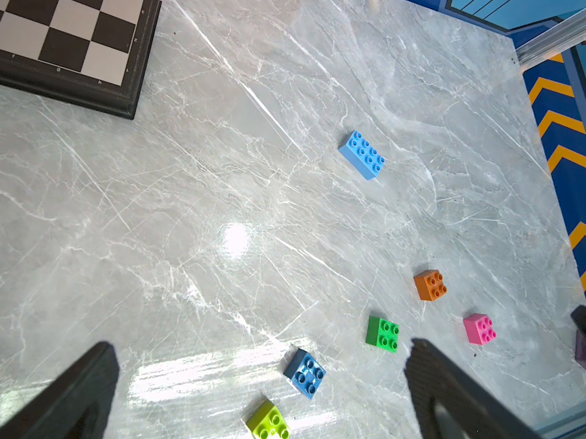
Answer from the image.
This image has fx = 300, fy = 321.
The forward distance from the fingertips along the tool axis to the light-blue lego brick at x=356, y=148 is 13.6 inches.
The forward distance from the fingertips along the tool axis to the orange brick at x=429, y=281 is 10.2 inches.
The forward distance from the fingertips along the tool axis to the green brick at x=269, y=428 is 4.1 inches.
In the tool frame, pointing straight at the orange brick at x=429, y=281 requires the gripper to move down.
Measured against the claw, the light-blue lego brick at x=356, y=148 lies right.
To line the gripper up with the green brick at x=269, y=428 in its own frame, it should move 0.2 inches right and 9.9 inches down.
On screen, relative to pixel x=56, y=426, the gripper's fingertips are higher.
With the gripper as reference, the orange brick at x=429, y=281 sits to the right.
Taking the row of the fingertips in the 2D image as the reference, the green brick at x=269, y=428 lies below it.
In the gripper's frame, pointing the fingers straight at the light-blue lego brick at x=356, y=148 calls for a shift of 5.2 inches right and 2.5 inches down.
